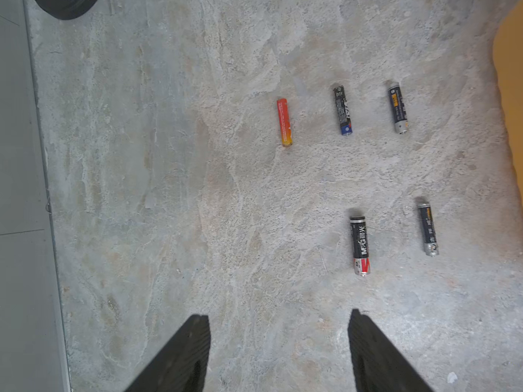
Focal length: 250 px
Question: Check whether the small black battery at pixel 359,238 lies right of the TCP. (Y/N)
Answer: Y.

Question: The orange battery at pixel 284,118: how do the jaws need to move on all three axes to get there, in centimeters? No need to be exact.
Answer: Right by 0 cm / up by 2 cm / forward by 18 cm.

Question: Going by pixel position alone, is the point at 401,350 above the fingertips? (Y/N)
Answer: N.

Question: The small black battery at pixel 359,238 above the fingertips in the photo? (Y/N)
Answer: Y.

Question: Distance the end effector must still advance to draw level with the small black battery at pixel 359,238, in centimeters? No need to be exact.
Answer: 11 cm.

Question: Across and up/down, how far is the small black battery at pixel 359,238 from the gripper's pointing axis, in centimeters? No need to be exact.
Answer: Right by 7 cm / down by 6 cm.

